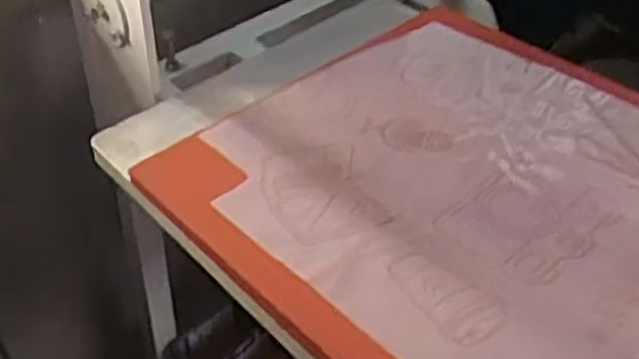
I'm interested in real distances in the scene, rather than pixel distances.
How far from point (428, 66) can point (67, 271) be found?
2.396ft

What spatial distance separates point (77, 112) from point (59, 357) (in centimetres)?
48.1

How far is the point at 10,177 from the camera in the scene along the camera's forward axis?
3.519 ft

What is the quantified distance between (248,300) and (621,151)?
342 mm

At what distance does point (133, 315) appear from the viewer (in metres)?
1.375

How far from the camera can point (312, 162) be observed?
68.0cm

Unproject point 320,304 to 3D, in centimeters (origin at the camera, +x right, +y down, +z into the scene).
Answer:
(-0.1, 8.6, 56.8)

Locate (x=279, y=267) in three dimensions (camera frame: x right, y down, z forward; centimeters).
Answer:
(-3.1, 6.4, 59.0)

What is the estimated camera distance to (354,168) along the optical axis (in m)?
0.672

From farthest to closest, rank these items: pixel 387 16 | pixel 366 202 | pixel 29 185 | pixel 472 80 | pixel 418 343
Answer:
pixel 29 185
pixel 387 16
pixel 472 80
pixel 366 202
pixel 418 343

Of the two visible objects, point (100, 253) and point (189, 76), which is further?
point (100, 253)

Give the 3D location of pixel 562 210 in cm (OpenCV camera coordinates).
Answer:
(18.2, 2.2, 64.6)

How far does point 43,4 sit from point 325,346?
2.018ft

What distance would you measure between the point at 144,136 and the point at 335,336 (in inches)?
11.35

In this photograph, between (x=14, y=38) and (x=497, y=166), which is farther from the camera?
(x=14, y=38)

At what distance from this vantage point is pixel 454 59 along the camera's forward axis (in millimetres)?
807

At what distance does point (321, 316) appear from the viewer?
561 millimetres

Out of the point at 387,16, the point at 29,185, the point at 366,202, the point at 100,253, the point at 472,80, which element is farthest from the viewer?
the point at 100,253

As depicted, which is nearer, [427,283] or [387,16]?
[427,283]

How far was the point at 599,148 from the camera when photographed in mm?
703

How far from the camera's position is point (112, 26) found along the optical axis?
2.641 ft

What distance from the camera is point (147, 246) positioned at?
3.763ft

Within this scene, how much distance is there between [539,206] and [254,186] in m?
0.221
